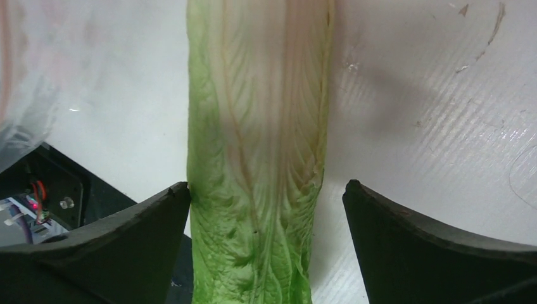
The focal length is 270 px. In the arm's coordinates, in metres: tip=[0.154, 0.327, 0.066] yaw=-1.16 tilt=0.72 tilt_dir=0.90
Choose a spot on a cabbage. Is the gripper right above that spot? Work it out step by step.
Cabbage: pixel (259, 126)
Spot straight below the gripper: (262, 183)
Error right in the picture ≈ 0.007 m
Error up in the picture ≈ 0.035 m
Picture right, in the arm's axes = (cos(yaw), sin(yaw)) = (cos(-1.16), sin(-1.16)) = (0.399, -0.917)
Picture up, in the arm's axes = (-sin(yaw), cos(yaw)) = (0.917, 0.399)
Move = error right × picture right + error up × picture up = 0.007 × (0.399, -0.917) + 0.035 × (0.917, 0.399) = (0.035, 0.008) m
New position = tip + move = (0.154, 0.327) + (0.035, 0.008) = (0.189, 0.335) m
Length of the move = √(0.035² + 0.008²) = 0.036 m
Lined up (within 0.02 m)? 0.036 ≥ 0.02, so no
